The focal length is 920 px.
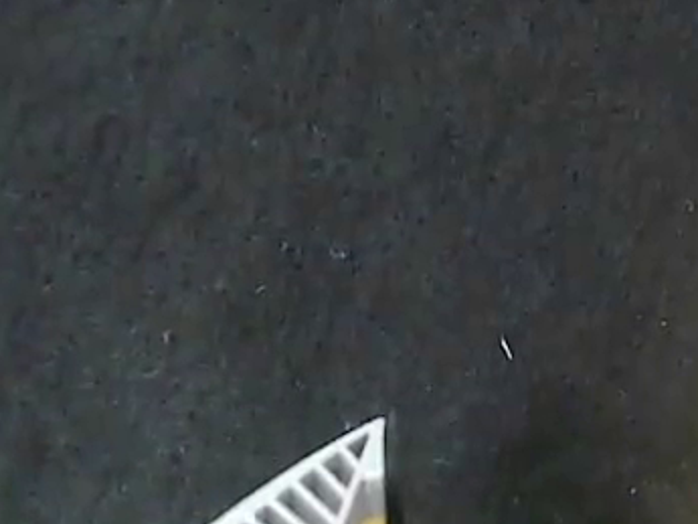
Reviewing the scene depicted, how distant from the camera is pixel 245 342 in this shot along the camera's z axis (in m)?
0.17

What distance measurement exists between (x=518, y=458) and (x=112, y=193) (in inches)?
3.56

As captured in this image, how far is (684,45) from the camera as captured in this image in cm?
18.0

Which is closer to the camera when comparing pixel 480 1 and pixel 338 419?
pixel 338 419

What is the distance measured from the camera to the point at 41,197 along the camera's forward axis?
18.1 centimetres

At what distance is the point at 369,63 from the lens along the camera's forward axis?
18.4cm

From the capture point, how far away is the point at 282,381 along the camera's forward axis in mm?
168

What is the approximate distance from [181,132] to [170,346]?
0.137 ft

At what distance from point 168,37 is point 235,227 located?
0.137 ft

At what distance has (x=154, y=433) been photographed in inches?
6.59

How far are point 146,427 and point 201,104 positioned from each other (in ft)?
0.20

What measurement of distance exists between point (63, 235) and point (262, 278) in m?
0.04

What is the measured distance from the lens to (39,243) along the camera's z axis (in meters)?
0.18

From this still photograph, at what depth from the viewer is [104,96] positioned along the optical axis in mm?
185

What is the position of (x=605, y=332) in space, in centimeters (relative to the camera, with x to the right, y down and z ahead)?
(4.7, 1.3, 16.6)

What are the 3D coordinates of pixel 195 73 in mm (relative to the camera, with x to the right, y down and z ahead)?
(-30, -37, 186)

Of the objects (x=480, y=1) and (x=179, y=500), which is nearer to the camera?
(x=179, y=500)

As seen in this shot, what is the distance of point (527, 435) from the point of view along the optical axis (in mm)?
162

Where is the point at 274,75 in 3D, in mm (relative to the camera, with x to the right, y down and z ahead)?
(-14, -36, 184)

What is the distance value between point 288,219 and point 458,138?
0.04 metres
